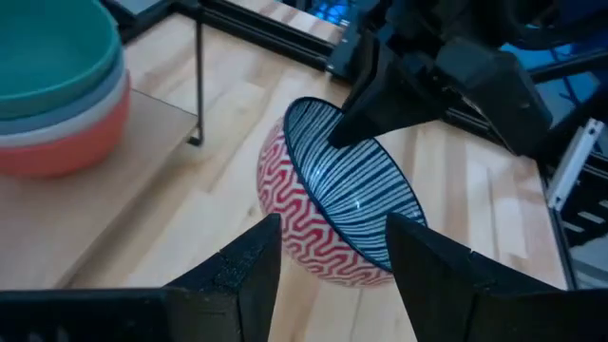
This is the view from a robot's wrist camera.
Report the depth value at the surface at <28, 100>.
approximately 0.196m
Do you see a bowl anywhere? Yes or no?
yes
